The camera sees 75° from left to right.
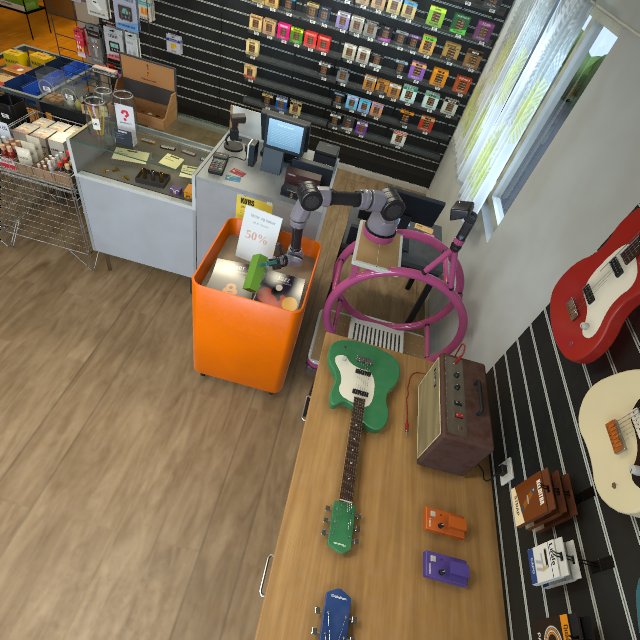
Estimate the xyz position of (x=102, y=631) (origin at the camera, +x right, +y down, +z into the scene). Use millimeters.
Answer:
(-902, 1292, 1733)

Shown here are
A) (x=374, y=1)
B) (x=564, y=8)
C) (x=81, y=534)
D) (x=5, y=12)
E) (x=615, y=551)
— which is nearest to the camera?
(x=615, y=551)

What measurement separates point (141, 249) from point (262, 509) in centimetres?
181.3

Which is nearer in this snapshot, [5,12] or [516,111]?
[516,111]

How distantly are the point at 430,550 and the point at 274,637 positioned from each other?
595mm

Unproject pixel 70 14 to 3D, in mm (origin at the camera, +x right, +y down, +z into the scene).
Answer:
(-3504, -4291, 5871)

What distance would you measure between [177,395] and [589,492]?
2080 mm

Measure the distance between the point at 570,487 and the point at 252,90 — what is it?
4.42m

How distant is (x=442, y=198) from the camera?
398.0 centimetres

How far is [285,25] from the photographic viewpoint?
12.244 feet

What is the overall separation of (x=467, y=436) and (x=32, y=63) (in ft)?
13.31

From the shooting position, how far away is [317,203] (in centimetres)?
196.3

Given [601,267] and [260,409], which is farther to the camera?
[260,409]

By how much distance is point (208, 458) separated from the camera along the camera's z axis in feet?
7.52

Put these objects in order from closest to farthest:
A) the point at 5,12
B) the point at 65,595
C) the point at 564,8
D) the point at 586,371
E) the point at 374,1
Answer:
the point at 586,371 → the point at 65,595 → the point at 564,8 → the point at 374,1 → the point at 5,12

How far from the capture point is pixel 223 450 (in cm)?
233.7

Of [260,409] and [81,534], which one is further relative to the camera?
[260,409]

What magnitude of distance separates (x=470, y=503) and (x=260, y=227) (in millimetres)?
1630

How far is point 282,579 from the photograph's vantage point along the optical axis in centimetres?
133.1

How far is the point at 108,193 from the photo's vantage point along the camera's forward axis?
8.227 ft

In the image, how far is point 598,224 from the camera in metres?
1.53

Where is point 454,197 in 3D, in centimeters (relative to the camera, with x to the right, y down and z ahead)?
(114.8, -104.6, 356.9)

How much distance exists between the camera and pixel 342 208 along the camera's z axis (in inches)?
165.59
